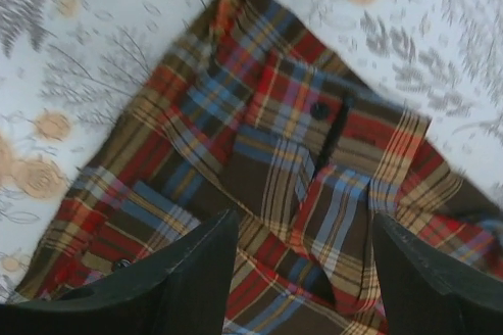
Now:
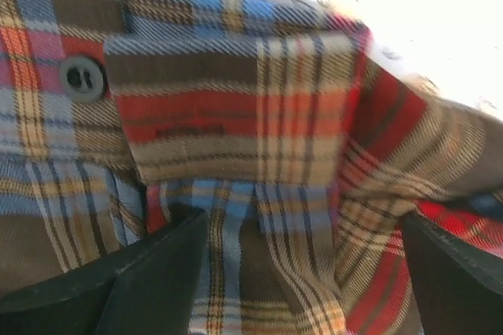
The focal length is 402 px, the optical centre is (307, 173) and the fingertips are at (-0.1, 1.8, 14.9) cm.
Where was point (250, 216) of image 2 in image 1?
[361, 198]
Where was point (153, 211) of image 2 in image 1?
[316, 182]
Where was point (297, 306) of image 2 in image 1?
[367, 264]
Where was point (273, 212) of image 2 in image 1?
[374, 198]
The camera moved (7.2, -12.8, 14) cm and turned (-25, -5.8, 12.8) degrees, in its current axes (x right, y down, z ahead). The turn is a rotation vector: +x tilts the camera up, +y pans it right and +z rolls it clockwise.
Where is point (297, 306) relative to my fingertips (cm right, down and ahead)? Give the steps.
In image 1: (367, 264)
Lens distortion: small
Without the rotation = (367, 264) rotated by (25, 5.8, -12.8) degrees = (409, 66)
Disparity in y = 66 - 306 = -240 px
Pixels from centre = 66 - 173 = -107 px
Depth = (focal length * move down - pixels from centre * move ahead) / disparity = (402 * (-12.8) - (-107) * 14) / (-240) = (-5145.6 - (-1498)) / (-240) = -3647.6 / (-240) = 15.2 cm
Right of the camera = (x - centre x) * depth / focal length = (297 - 307) * 15.2 / 402 = -0.4 cm
Down from the camera = (y - centre y) * depth / focal length = (306 - 173) * 15.2 / 402 = 5.0 cm
Offset = (right, down, depth) - fingertips = (-0.4, 5.0, 15.2) - (-0.1, 1.8, 14.9) = (-0.3, 3.2, 0.3) cm
If I closed now, would that point be between the fingertips? no
